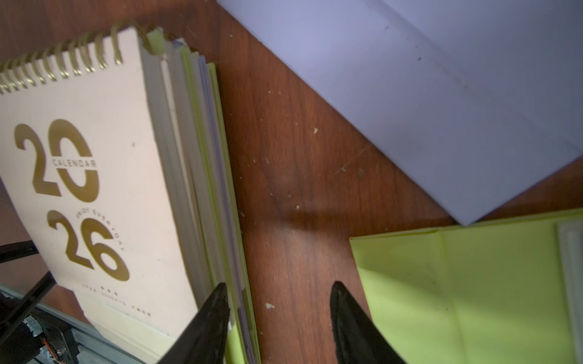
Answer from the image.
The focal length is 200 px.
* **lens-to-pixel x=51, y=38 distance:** 15.3 centimetres
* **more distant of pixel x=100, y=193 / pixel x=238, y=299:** Pixel x=238, y=299
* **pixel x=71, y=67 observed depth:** 8.1 centimetres
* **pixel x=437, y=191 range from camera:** 8.8 centimetres
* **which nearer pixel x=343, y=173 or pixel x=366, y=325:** Pixel x=366, y=325
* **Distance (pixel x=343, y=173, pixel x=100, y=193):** 12.0 centimetres
